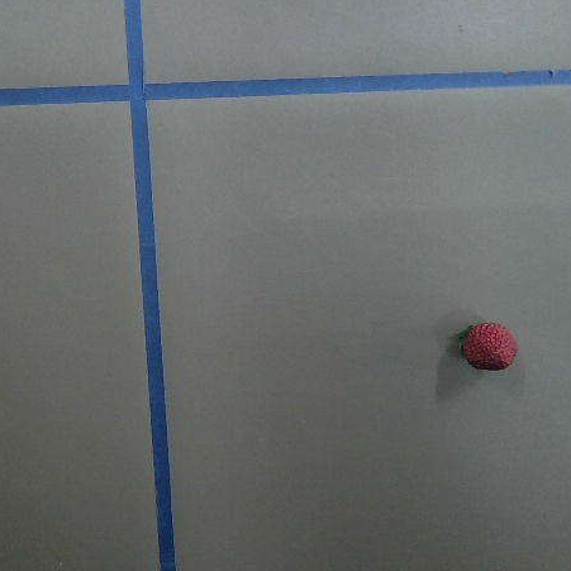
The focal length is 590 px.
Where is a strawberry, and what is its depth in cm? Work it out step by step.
Position in the image: (488, 342)
Endpoints: (488, 323), (488, 369)
Apparent size = 369 - 323 = 46 px
Real size: about 2.9 cm
Depth = focal length * real size / apparent size = 590 * 2.9 / 46 = 37.2 cm
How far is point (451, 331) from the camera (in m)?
0.382
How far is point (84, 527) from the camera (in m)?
0.371
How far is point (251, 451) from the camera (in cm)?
37.6
